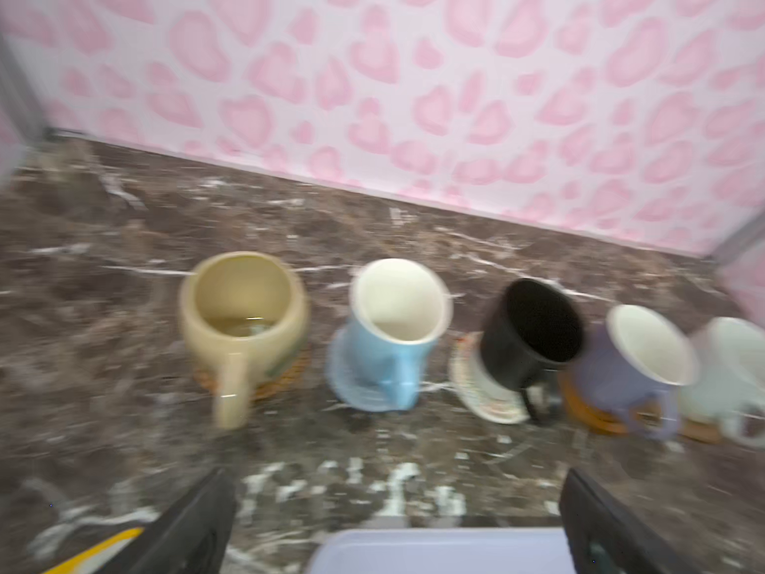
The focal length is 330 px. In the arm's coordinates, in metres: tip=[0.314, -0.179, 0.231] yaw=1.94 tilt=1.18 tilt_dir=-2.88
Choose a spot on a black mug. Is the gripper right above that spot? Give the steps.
Black mug: at (533, 335)
Going straight down, the gripper lands at: (323, 557)
Error right in the image ≈ 0.204 m
Error up in the image ≈ 0.184 m
Image right, in the arm's axes = (cos(yaw), sin(yaw)) = (cos(1.94), sin(1.94)) = (-0.361, 0.933)
Image up, in the arm's axes = (-sin(yaw), cos(yaw)) = (-0.933, -0.361)
Move = error right * image right + error up * image up = 0.204 * (-0.361, 0.933) + 0.184 * (-0.933, -0.361) = (-0.245, 0.124) m
Goal = tip + move = (0.314, -0.179) + (-0.245, 0.124) = (0.069, -0.055) m
Length of the move = sqrt((-0.245)^2 + 0.124^2) = 0.275 m
Lined up (within 0.02 m)? 0.275 >= 0.02, so no
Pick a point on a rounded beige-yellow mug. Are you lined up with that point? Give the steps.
Rounded beige-yellow mug: at (243, 298)
Going straight down, the gripper lands at: (323, 557)
Error right in the image ≈ -0.102 m
Error up in the image ≈ 0.185 m
Image right, in the arm's axes = (cos(yaw), sin(yaw)) = (cos(1.94), sin(1.94)) = (-0.361, 0.933)
Image up, in the arm's axes = (-sin(yaw), cos(yaw)) = (-0.933, -0.361)
Move = error right * image right + error up * image up = -0.102 * (-0.361, 0.933) + 0.185 * (-0.933, -0.361) = (-0.136, -0.162) m
Goal = tip + move = (0.314, -0.179) + (-0.136, -0.162) = (0.178, -0.341) m
Length of the move = sqrt((-0.136)^2 + (-0.162)^2) = 0.212 m
Lined up (within 0.02 m)? 0.212 >= 0.02, so no
